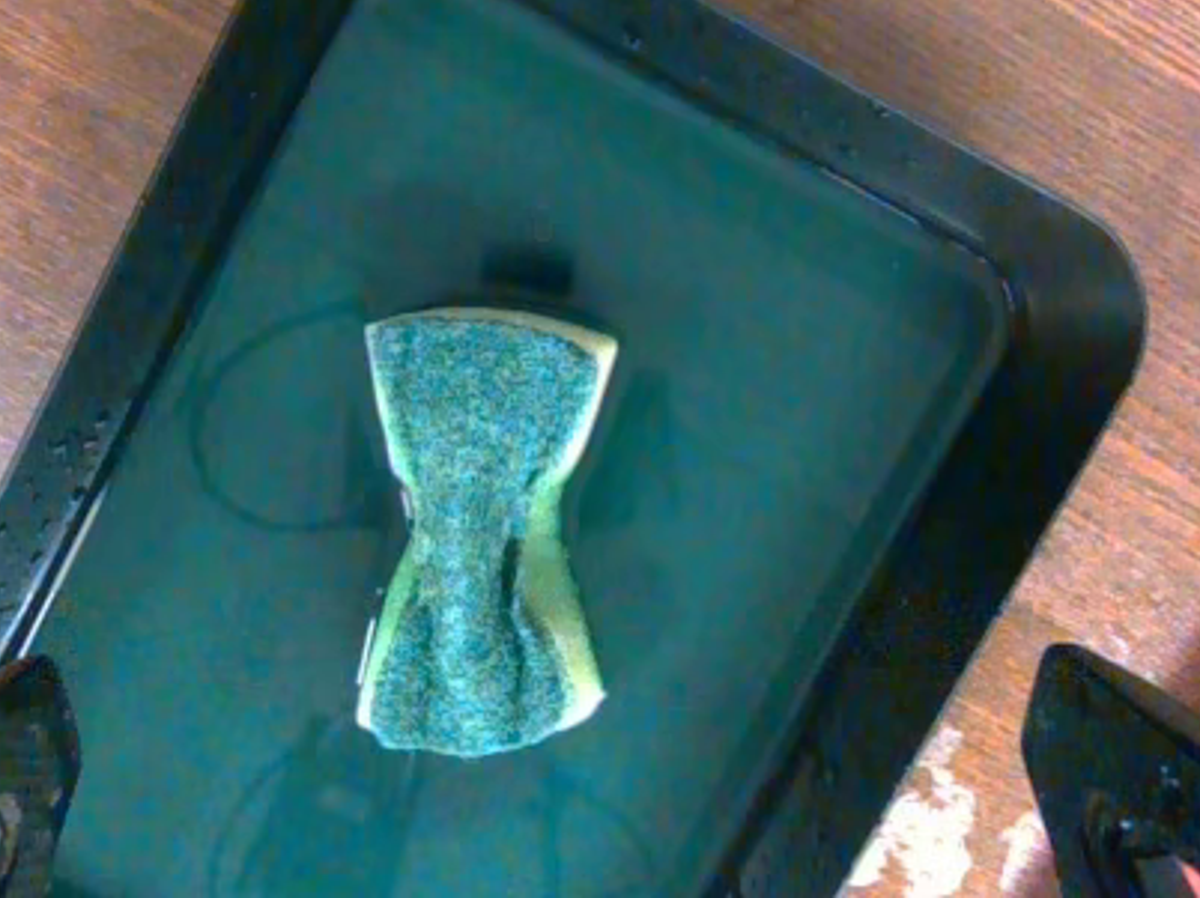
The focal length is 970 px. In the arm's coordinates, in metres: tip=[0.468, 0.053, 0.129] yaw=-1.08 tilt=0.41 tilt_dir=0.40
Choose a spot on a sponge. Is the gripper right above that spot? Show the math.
Sponge: at (491, 374)
Where the gripper would land: (530, 500)
Error right in the picture ≈ -0.008 m
Error up in the picture ≈ 0.027 m
Picture right, in the arm's axes = (cos(yaw), sin(yaw)) = (cos(-1.08), sin(-1.08)) = (0.471, -0.882)
Picture up, in the arm's axes = (-sin(yaw), cos(yaw)) = (0.882, 0.471)
Move = error right × picture right + error up × picture up = -0.008 × (0.471, -0.882) + 0.027 × (0.882, 0.471) = (0.020, 0.020) m
Target = tip + move = (0.468, 0.053) + (0.020, 0.020) = (0.488, 0.073) m
Distance to move = √(0.020² + 0.020²) = 0.028 m
Lined up (within 0.02 m)? 0.028 ≥ 0.02, so no
